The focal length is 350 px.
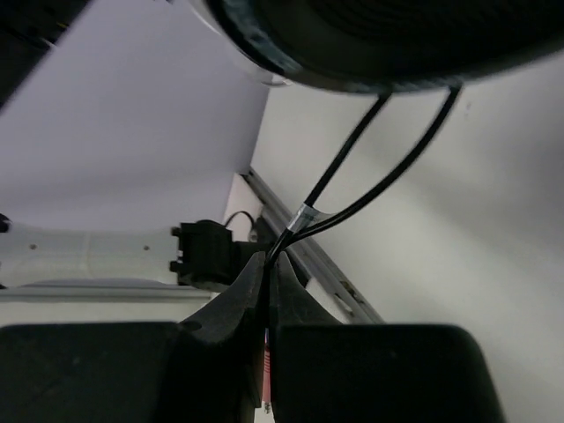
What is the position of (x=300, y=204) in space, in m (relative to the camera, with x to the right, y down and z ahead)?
(0.022, -0.013, 0.475)

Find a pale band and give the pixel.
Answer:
(305, 214)

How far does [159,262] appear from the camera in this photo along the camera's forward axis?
1.392 feet

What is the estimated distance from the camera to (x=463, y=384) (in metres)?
0.03

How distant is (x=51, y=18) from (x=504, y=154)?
0.860ft

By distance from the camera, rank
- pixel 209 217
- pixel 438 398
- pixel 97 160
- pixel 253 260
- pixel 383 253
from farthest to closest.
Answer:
pixel 209 217 > pixel 97 160 > pixel 383 253 > pixel 253 260 > pixel 438 398

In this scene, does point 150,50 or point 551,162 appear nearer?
point 551,162

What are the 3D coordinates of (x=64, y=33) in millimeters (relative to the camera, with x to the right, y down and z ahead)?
(-107, -88, 168)

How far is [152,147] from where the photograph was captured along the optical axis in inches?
26.08

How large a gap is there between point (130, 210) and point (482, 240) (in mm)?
648

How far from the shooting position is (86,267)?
40.9 centimetres

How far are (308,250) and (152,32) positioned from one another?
1.498 feet

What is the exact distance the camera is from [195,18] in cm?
59.2

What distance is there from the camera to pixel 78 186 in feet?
2.13

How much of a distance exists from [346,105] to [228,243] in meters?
0.23

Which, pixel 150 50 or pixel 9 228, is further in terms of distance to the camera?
pixel 150 50

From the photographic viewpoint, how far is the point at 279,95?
1.891ft

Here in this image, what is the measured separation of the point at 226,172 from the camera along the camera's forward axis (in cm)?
73.3
